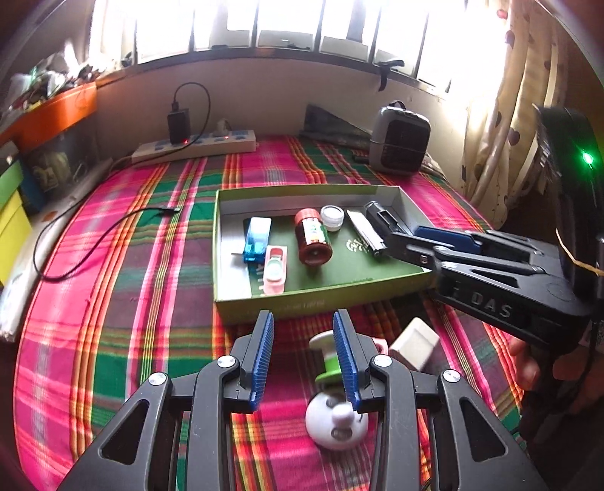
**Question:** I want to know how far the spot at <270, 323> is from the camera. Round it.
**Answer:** Around 4 in.

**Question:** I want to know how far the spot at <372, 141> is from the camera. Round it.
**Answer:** Around 15 in.

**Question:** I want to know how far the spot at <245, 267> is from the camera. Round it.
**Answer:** Around 8 in.

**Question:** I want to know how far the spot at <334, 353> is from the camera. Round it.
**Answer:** Around 6 in.

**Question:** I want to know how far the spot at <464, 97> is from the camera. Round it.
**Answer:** Around 17 in.

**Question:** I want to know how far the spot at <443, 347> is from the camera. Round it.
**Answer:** Around 7 in.

